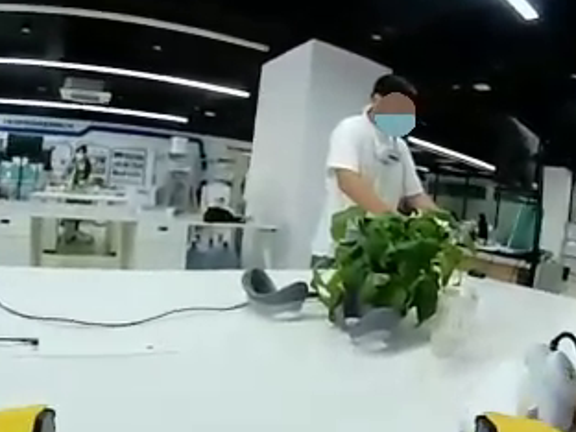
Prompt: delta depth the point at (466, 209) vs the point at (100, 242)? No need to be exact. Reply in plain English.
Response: By about 5 ft.

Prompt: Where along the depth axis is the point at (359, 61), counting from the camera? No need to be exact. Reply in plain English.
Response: Maybe 11 ft.

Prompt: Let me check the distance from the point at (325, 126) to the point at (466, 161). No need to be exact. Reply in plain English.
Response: Estimated: 8 ft.

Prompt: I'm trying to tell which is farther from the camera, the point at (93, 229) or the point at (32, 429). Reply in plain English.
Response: It's the point at (93, 229).

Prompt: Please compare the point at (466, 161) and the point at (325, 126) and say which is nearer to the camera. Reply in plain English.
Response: Going with the point at (325, 126).

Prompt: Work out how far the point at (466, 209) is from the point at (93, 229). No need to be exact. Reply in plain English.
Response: About 14 ft, straight-line.

